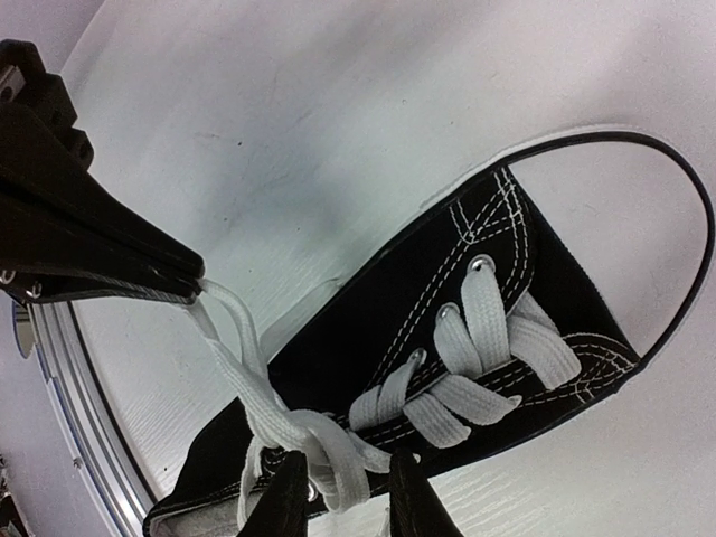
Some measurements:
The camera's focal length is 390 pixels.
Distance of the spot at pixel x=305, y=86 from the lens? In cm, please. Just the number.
18.1
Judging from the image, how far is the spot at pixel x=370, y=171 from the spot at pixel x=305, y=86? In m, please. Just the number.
0.062
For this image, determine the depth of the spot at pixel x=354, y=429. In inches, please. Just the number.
3.9
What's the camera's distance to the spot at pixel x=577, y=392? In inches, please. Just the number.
3.7
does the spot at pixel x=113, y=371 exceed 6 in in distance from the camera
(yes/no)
yes
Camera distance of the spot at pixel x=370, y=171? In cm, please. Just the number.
16.3
